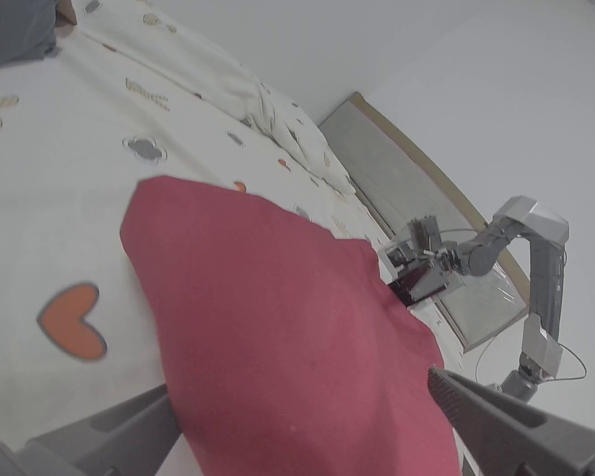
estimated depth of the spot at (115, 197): 151 mm
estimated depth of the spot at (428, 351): 236 mm
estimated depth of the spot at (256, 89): 522 mm
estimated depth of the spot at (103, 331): 94 mm
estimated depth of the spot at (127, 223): 109 mm
